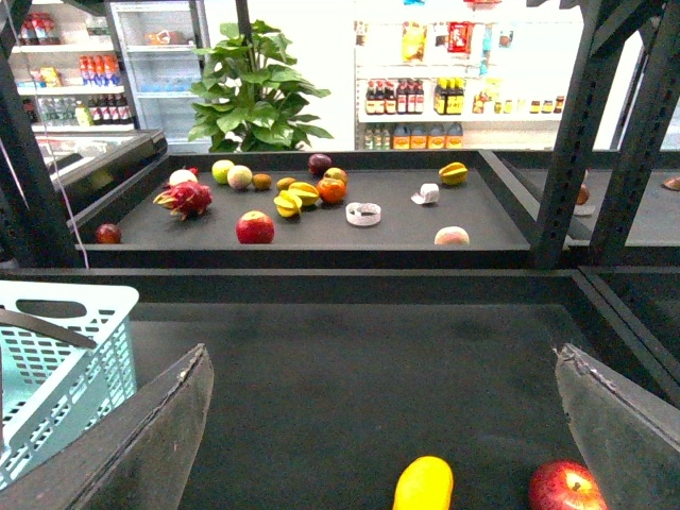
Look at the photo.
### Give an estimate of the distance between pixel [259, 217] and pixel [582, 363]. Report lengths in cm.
98.7 centimeters

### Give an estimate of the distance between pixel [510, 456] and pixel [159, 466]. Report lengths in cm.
59.0 centimeters

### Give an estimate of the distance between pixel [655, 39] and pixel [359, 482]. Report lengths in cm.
80.5 centimeters

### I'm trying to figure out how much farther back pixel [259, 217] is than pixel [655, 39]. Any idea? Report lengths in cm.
36.7 centimeters

